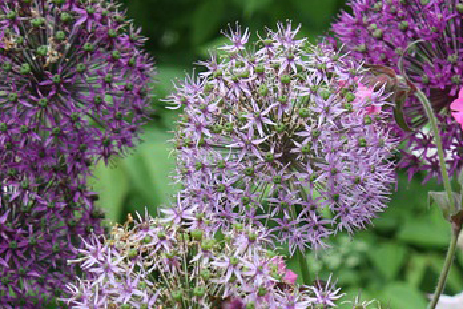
Let's figure out how wide the allium flower head @ (285, 139) is. -> The width across the allium flower head @ (285, 139) works out to 3.2 inches.
